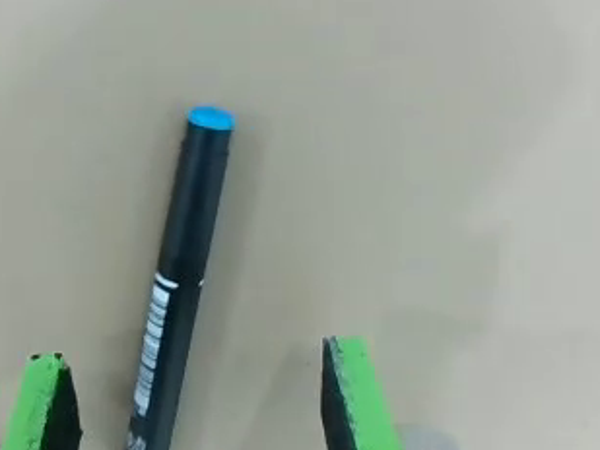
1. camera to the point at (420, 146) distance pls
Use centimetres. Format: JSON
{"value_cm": 14.8}
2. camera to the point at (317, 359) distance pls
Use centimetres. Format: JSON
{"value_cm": 16.5}
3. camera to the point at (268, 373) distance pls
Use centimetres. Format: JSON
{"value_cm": 16.4}
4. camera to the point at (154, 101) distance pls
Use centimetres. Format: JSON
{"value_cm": 13.4}
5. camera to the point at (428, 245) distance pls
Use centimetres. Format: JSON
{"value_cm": 15.8}
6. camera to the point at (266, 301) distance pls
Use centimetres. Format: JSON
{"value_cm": 15.6}
